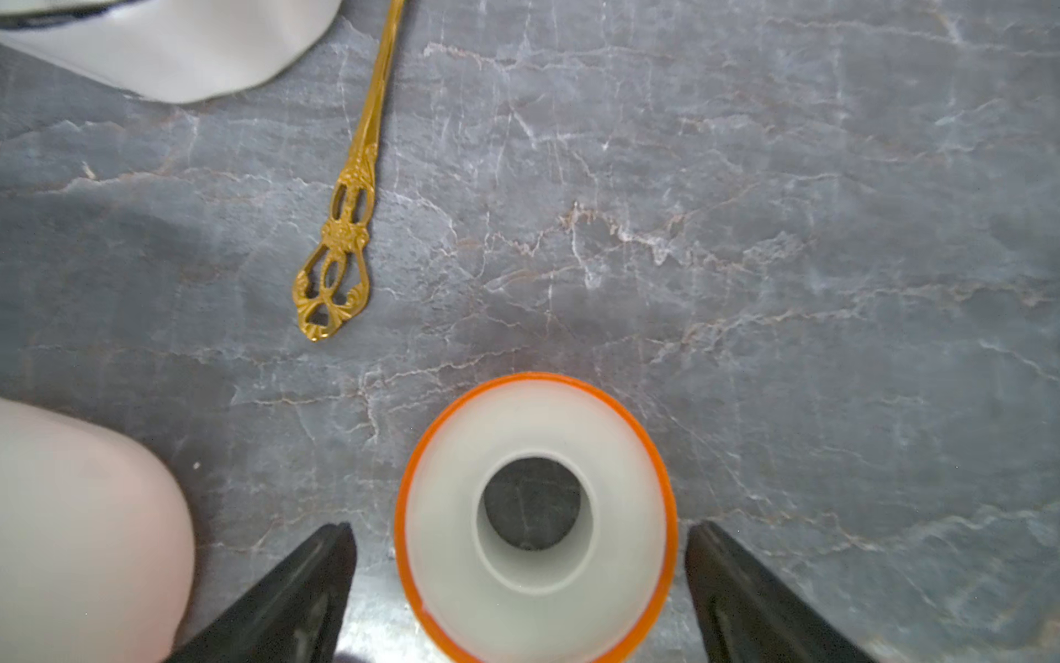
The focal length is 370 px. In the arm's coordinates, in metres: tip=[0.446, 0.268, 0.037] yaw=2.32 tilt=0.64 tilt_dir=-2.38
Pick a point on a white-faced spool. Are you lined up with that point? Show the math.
White-faced spool: at (568, 601)
Going straight down, the gripper lands at: (521, 512)
Error right in the picture ~ 0.013 m
Error up in the picture ~ -0.015 m
Picture right, in the arm's axes = (cos(yaw), sin(yaw)) = (cos(2.32), sin(2.32)) = (-0.681, 0.732)
Picture up, in the arm's axes = (-sin(yaw), cos(yaw)) = (-0.732, -0.681)
Move = error right * picture right + error up * picture up = 0.013 * (-0.681, 0.732) + (-0.015) * (-0.732, -0.681) = (0.002, 0.020) m
Goal = tip + move = (0.446, 0.268) + (0.002, 0.020) = (0.448, 0.288) m
Length of the move = sqrt(0.002**2 + 0.020**2) = 0.02010 m
Lined up (within 0.02 m)? 0.02010 >= 0.02, so no
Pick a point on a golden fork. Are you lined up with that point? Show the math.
Golden fork: at (326, 307)
Going straight down, the gripper lands at: (521, 512)
Error right in the picture ~ -0.067 m
Error up in the picture ~ 0.062 m
Picture right, in the arm's axes = (cos(yaw), sin(yaw)) = (cos(2.32), sin(2.32)) = (-0.681, 0.732)
Picture up, in the arm's axes = (-sin(yaw), cos(yaw)) = (-0.732, -0.681)
Move = error right * picture right + error up * picture up = -0.067 * (-0.681, 0.732) + 0.062 * (-0.732, -0.681) = (0.000, -0.091) m
Goal = tip + move = (0.446, 0.268) + (0.000, -0.091) = (0.446, 0.177) m
Length of the move = sqrt(0.000**2 + (-0.091)**2) = 0.091 m
Lined up (within 0.02 m)? 0.091 >= 0.02, so no
